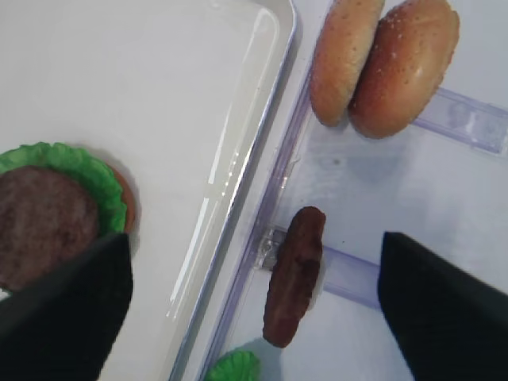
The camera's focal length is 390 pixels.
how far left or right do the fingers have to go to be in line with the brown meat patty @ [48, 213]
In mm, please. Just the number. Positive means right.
-140
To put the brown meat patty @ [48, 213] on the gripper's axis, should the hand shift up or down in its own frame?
down
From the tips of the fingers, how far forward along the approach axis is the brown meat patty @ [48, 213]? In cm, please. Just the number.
13.4
